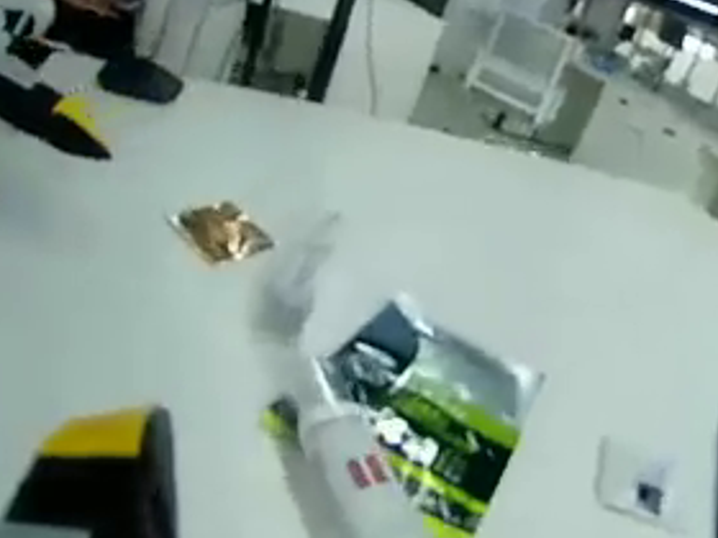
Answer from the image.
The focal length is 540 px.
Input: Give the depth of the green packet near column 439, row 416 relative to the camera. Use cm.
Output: 29.4 cm
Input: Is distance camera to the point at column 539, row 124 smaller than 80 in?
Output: No
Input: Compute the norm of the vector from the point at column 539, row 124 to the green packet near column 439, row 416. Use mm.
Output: 2967 mm
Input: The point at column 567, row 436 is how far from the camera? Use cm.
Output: 31.2 cm
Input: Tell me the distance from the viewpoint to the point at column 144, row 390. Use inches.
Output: 9.8 in
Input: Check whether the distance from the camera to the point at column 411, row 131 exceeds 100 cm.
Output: No
